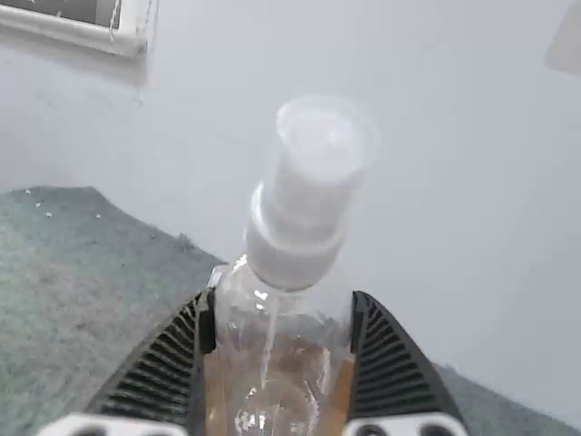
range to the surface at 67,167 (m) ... 0.740
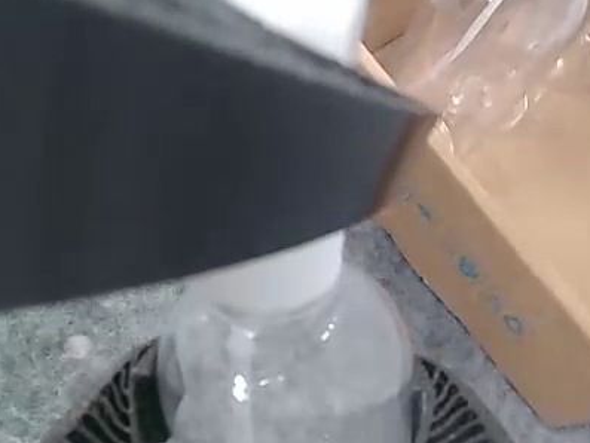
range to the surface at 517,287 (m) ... 0.207
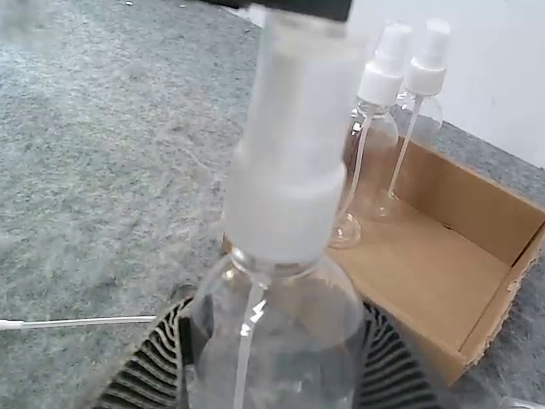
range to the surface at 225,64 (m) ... 0.514
